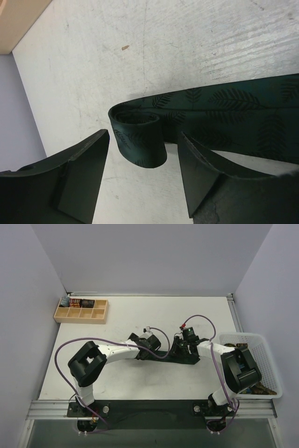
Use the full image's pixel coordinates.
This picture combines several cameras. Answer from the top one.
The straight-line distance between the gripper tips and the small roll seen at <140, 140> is 11 mm.
